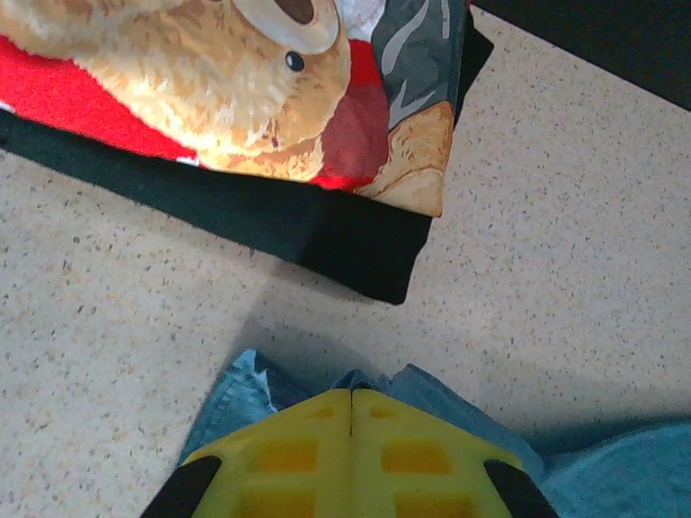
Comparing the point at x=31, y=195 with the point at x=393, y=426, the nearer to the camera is the point at x=393, y=426.
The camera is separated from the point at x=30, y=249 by 23.0 centimetres.
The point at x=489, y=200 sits 33.4 centimetres from the camera.
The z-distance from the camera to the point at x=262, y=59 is 16.2 centimetres.
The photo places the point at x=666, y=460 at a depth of 35.9 centimetres.
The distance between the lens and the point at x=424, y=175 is 21.4 centimetres.
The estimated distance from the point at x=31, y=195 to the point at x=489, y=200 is 30.7 centimetres.
